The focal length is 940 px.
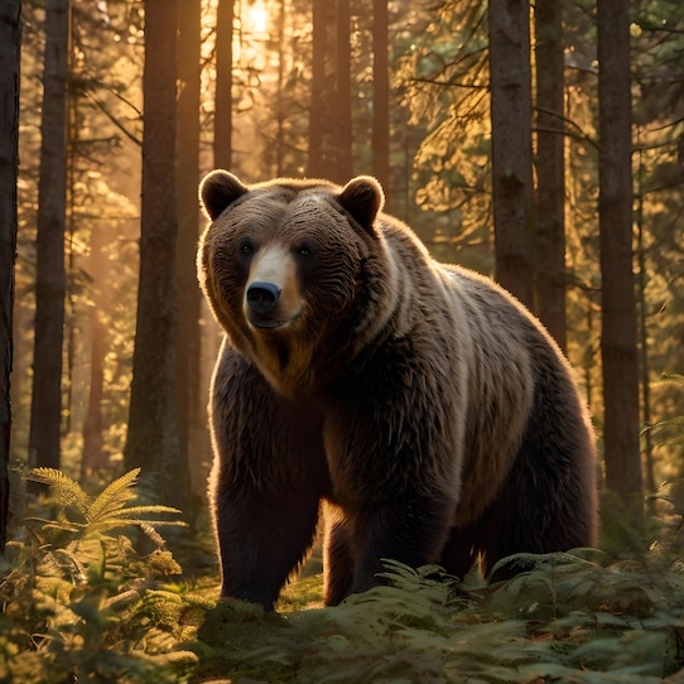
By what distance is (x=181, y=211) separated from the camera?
14599 millimetres

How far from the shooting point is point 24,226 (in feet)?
71.5

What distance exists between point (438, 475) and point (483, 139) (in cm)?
1580

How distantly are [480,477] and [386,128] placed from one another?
44.1 ft

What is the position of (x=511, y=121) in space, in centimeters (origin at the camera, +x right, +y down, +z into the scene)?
(177, -229, 978)

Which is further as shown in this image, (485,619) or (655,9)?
(655,9)

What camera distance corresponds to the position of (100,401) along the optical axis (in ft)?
110

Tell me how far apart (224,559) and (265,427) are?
0.78m

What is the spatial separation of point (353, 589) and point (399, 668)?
71.9 inches

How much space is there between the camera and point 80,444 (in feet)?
145

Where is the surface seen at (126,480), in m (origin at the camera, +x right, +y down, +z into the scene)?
(-1.00, 0.64, 4.38)

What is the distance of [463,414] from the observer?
18.6 ft

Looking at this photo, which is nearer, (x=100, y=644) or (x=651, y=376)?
(x=100, y=644)

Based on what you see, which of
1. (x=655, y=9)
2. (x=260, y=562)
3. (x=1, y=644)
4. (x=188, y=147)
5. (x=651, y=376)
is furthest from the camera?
(x=651, y=376)

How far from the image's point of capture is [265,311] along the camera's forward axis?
186 inches

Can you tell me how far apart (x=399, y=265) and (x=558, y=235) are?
852 cm

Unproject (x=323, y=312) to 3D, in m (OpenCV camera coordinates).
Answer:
(-0.10, -0.16, 5.09)

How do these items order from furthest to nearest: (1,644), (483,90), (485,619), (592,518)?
1. (483,90)
2. (592,518)
3. (485,619)
4. (1,644)

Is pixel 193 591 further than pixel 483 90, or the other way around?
pixel 483 90

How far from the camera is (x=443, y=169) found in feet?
50.6

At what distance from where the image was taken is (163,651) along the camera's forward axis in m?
3.86

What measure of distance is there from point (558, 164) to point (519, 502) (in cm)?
893

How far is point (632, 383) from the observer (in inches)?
475
